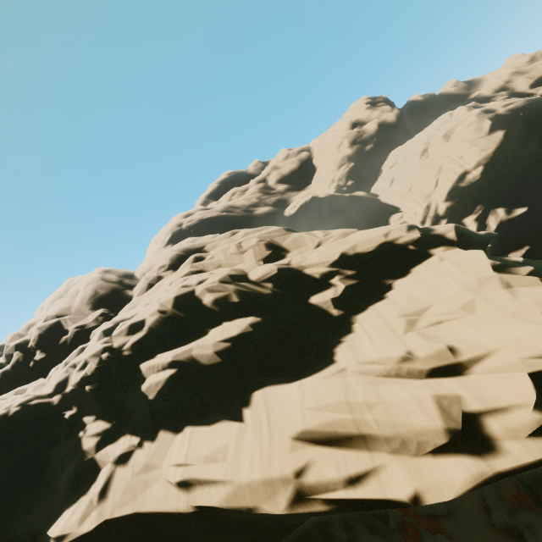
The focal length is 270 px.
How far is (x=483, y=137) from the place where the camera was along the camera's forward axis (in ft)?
153

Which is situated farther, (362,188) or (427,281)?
(362,188)

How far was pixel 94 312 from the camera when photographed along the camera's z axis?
20.0 metres

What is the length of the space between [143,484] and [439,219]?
2203 inches

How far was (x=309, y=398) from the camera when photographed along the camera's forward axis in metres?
8.11

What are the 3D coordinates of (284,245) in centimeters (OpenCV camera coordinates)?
(87, -161, 1694)

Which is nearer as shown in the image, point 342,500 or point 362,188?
point 342,500

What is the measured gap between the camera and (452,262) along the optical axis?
36.2 ft

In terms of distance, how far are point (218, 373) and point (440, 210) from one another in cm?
5238

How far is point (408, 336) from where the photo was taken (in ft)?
29.0

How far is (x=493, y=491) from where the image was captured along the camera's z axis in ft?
65.3

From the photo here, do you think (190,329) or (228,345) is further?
(190,329)

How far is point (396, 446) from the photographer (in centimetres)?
647

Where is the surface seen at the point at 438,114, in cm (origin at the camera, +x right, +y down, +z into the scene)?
(4887, -4566, 7919)

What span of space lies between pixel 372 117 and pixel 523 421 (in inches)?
3321

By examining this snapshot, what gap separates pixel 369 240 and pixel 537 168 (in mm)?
53721

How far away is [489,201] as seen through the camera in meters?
45.4

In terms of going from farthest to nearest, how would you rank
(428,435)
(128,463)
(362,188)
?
(362,188)
(128,463)
(428,435)

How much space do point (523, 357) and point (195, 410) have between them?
35.1 ft

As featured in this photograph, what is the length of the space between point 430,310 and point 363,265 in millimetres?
3952

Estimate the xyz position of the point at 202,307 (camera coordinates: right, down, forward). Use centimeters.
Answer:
(-316, 171, 1255)

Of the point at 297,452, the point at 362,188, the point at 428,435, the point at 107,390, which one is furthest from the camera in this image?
the point at 362,188

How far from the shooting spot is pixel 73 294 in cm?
2273
